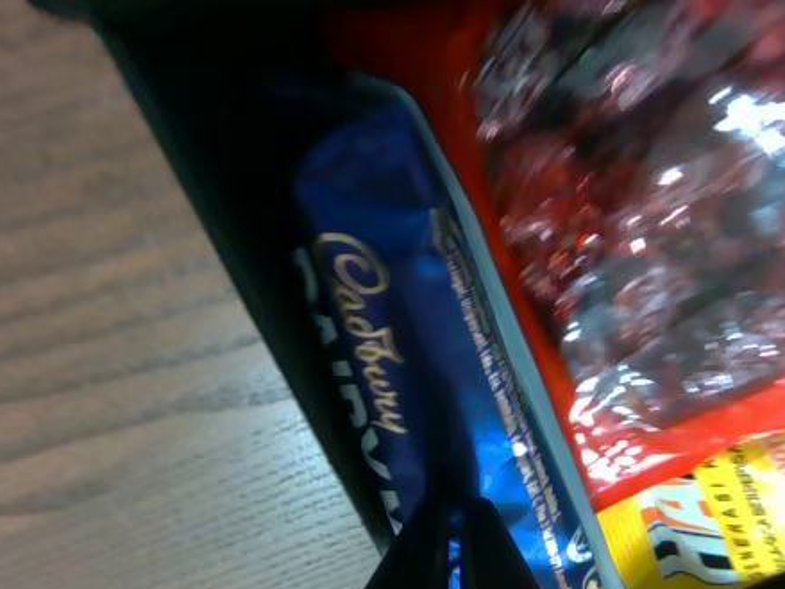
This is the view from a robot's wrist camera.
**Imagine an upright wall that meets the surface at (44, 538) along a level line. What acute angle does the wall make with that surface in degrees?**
90

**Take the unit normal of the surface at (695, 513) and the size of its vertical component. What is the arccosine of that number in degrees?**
41

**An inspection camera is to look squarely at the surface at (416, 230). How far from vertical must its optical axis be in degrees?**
18

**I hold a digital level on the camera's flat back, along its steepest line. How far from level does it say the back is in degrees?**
17

